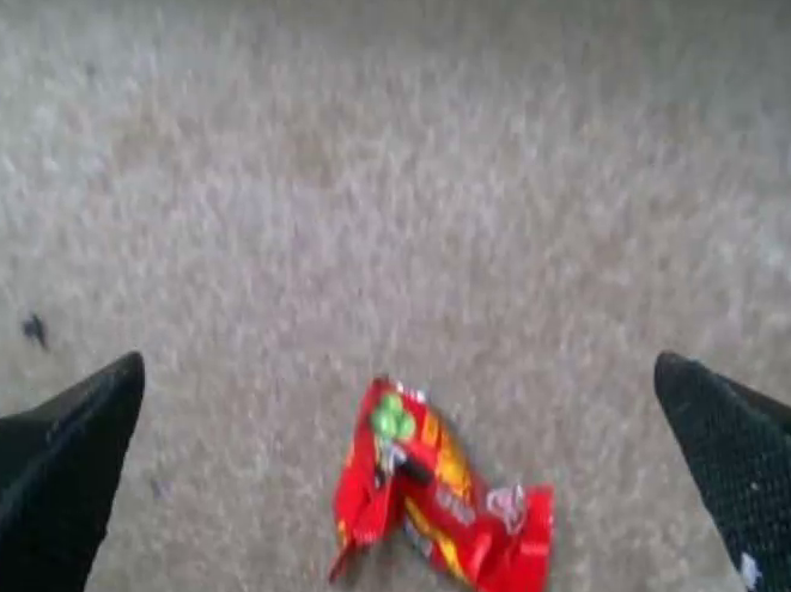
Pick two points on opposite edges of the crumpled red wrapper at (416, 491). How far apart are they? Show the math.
Physical size ≈ 7.5 cm
Edges: (340, 475), (554, 520)
Apparent size = √((554 - 340)² + (520 - 475)²) = 219 px
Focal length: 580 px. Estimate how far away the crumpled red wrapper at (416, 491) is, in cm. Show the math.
Distance = focal length × physical size / apparent size = 580 × 7.5 / 219 = 19.9 cm
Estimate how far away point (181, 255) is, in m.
0.26
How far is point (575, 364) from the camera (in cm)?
22.5
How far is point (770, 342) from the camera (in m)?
0.22
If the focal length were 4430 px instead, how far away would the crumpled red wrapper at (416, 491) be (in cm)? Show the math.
Distance = focal length × physical size / apparent size = 4430 × 7.5 / 219 = 151.7 cm
